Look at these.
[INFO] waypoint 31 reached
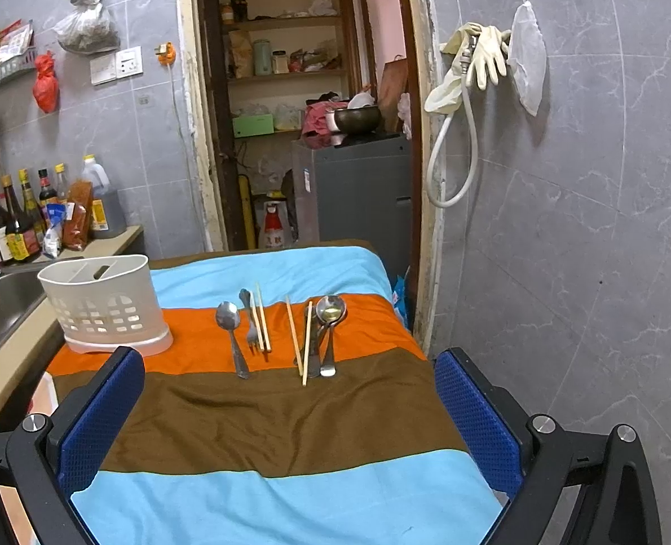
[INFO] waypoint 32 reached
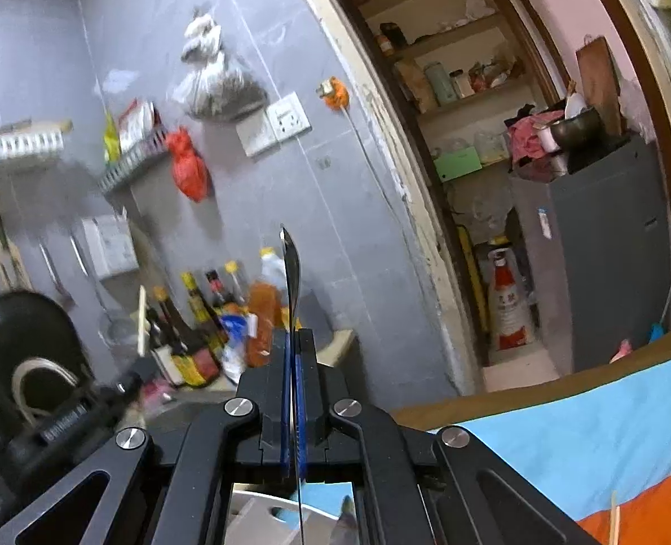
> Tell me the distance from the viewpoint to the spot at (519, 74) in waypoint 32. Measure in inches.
58.5 inches
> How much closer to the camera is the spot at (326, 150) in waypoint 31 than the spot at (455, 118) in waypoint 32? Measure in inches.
17.9 inches
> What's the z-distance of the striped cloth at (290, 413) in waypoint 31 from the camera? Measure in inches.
13.1 inches
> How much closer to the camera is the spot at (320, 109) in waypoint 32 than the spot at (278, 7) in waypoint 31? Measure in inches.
42.8 inches
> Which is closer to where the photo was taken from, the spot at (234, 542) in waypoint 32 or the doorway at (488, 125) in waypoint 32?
The spot at (234, 542) in waypoint 32
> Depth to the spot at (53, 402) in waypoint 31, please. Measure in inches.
12.0 inches
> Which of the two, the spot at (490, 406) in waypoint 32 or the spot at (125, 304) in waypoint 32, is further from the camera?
The spot at (125, 304) in waypoint 32
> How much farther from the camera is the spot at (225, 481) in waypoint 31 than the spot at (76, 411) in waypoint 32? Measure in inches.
4.6 inches
